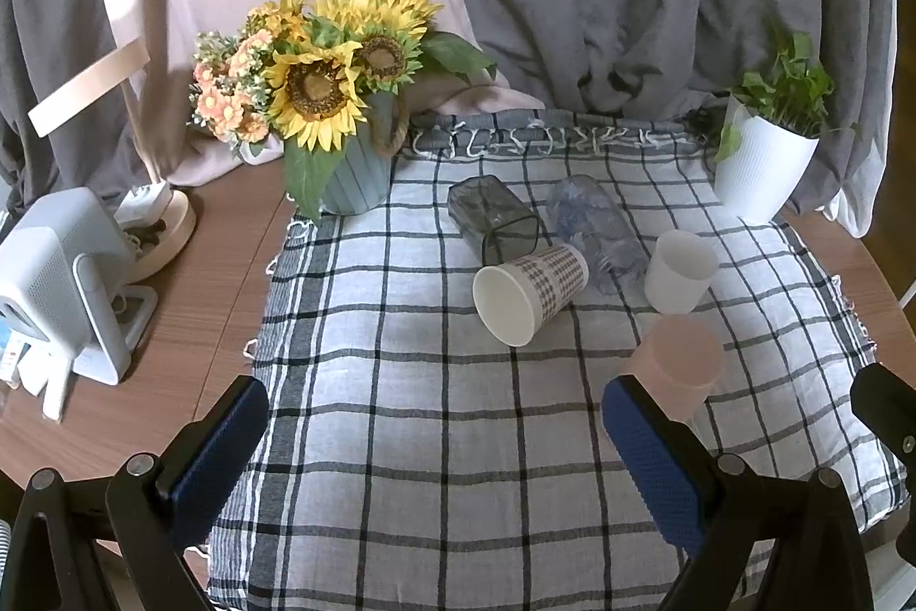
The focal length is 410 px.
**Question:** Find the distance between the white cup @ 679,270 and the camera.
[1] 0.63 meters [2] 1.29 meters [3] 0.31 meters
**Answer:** 3

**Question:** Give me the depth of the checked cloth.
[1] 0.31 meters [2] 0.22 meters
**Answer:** 1

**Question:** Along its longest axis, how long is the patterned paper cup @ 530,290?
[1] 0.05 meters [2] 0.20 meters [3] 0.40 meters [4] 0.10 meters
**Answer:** 4

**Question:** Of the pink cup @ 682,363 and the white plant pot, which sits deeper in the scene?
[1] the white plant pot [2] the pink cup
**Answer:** 1

